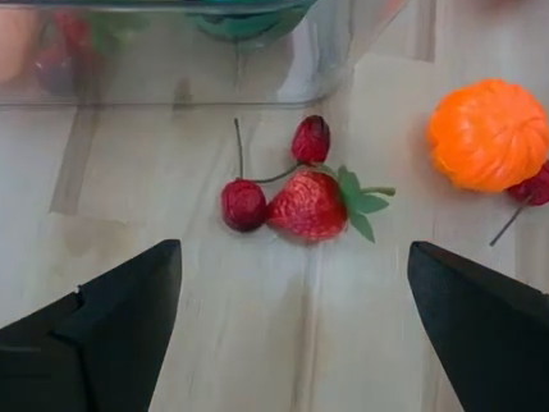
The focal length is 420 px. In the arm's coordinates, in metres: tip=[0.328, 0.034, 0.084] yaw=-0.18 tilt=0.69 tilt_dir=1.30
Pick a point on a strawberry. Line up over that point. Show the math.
Strawberry: at (309, 202)
Spot straight below the gripper: (269, 288)
Offset right in the image ≈ 0.014 m
Offset up in the image ≈ 0.032 m
Image right, in the arm's axes = (cos(yaw), sin(yaw)) = (cos(-0.18), sin(-0.18)) = (0.984, -0.179)
Image up, in the arm's axes = (-sin(yaw), cos(yaw)) = (0.179, 0.984)
Move = offset right · image right + offset up · image up = 0.014 · (0.984, -0.179) + 0.032 · (0.179, 0.984) = (0.020, 0.029) m
New position = tip + move = (0.328, 0.034) + (0.020, 0.029) = (0.348, 0.063) m
Length of the move = √(0.020² + 0.029²) = 0.035 m
Lined up to begin with (within 0.02 m)? 0.035 ≥ 0.02, so no
